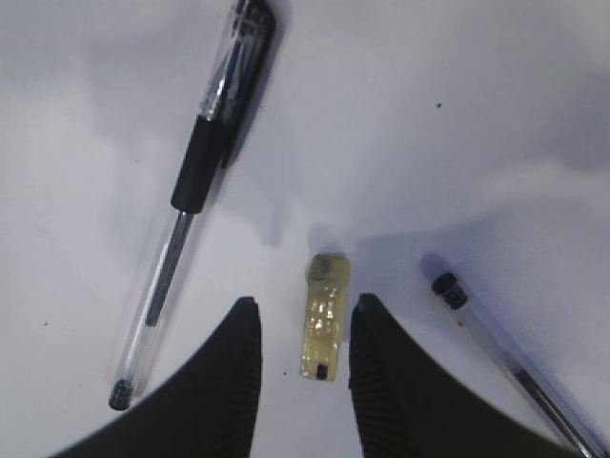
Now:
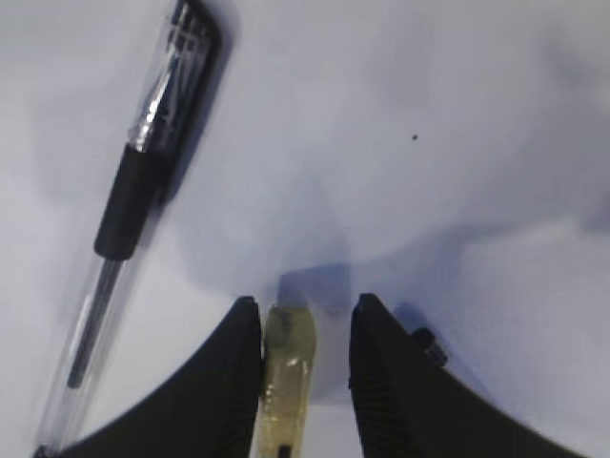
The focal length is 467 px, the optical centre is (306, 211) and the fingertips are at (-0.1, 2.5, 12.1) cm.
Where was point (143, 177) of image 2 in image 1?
[211, 144]
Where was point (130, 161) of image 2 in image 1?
[201, 130]
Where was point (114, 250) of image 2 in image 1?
[188, 205]
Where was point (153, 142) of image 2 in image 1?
[220, 113]
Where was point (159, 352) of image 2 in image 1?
[223, 295]
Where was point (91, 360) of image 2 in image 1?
[165, 300]
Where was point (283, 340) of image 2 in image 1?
[322, 276]
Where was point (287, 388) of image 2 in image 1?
[325, 312]
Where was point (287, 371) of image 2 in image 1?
[325, 298]
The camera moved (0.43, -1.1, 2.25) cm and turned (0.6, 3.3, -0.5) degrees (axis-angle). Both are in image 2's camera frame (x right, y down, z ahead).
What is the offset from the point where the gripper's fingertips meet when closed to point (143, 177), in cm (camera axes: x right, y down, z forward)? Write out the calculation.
Match in image 1: (211, 144)
Lens distortion: small
Corrected for the turn = (211, 144) rotated by (-0.6, -3.3, 0.5) degrees = (183, 147)
Shift in x = 183 - 143 = 40 px
Pixels from centre = 183 - 306 = -123 px
Depth = (focal length * move right - pixels from centre * move ahead) / shift = (467 * 0.43 - (-123) * 2.25) / 40 = (200.81 - (-276.75)) / 40 = 477.56 / 40 = 11.9 cm
Right of the camera = (x - centre x) * depth / focal length = (143 - 306) * 11.9 / 467 = -4.2 cm
Down from the camera = (y - centre y) * depth / focal length = (177 - 211) * 11.9 / 467 = -0.9 cm
Offset = (right, down, depth) - fingertips = (-4.2, -0.9, 11.9) - (-0.1, 2.5, 12.1) = (-4.1, -3.4, -0.2) cm
Between the fingers? no
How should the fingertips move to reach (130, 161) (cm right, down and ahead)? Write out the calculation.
Match in image 1: (201, 130)
Lens distortion: small
Corrected for the turn = (201, 130) rotated by (-0.6, -3.3, 0.5) degrees = (173, 133)
Shift in x = 173 - 130 = 43 px
Pixels from centre = 173 - 306 = -133 px
Depth = (focal length * move right - pixels from centre * move ahead) / shift = (467 * 0.43 - (-133) * 2.25) / 43 = (200.81 - (-299.25)) / 43 = 500.06 / 43 = 11.6 cm
Right of the camera = (x - centre x) * depth / focal length = (130 - 306) * 11.6 / 467 = -4.4 cm
Down from the camera = (y - centre y) * depth / focal length = (161 - 211) * 11.6 / 467 = -1.2 cm
Offset = (right, down, depth) - fingertips = (-4.4, -1.2, 11.6) - (-0.1, 2.5, 12.1) = (-4.3, -3.7, -0.5) cm
Between the fingers? no
